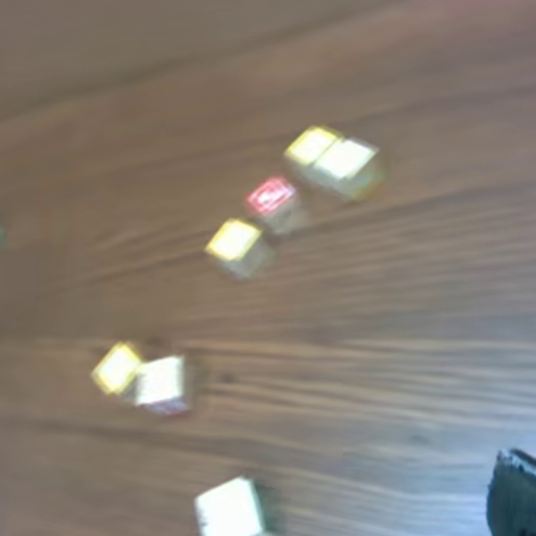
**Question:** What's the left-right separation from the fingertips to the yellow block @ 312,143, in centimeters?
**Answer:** 5.9 centimeters to the right

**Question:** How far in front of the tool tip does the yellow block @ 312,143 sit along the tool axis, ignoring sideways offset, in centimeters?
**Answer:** about 35.1 centimeters

